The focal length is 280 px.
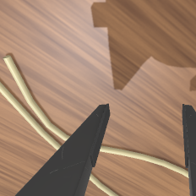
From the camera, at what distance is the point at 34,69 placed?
0.14 m

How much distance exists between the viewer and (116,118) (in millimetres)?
147

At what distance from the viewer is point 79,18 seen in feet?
0.40

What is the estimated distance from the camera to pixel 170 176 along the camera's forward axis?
164 millimetres

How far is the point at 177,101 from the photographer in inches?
5.21
